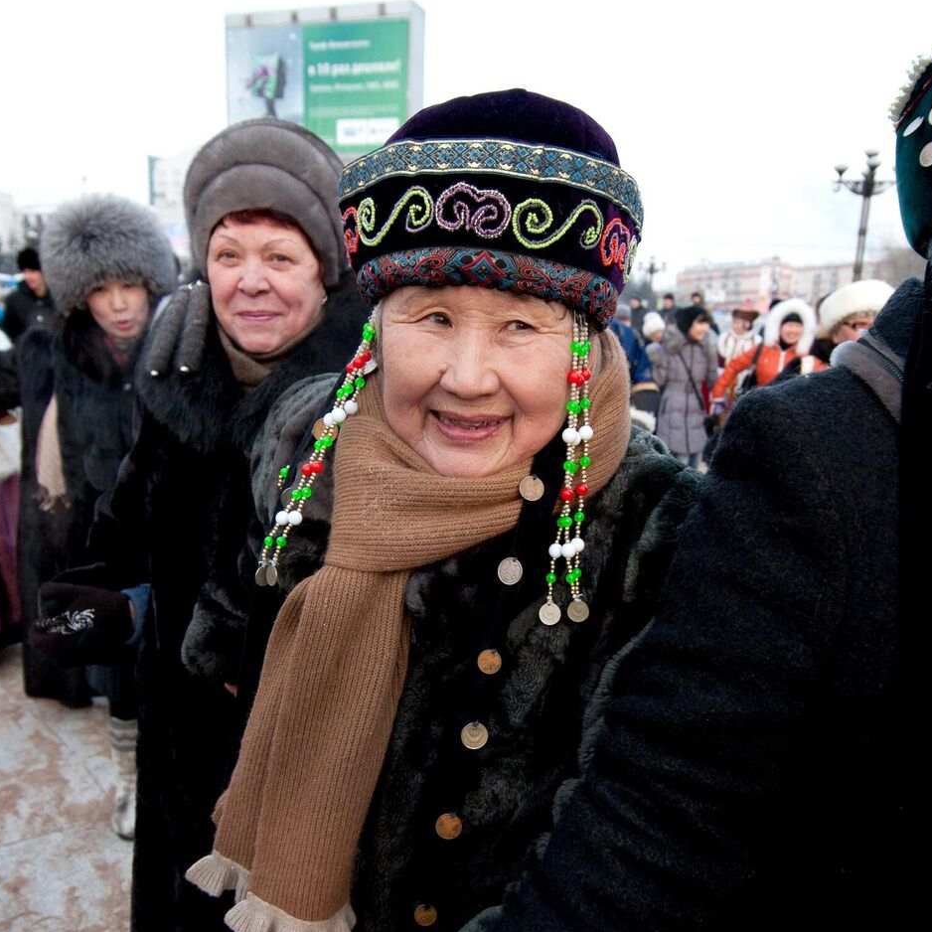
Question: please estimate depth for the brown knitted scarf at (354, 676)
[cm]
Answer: It's roughly 91.8 cm from the lens.

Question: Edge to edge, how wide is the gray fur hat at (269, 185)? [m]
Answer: I'd estimate 0.231 m.

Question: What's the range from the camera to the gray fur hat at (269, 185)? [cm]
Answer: I'd estimate 139.6 cm.

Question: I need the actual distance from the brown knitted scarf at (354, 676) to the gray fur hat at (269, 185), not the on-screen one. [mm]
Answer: Around 784 mm.

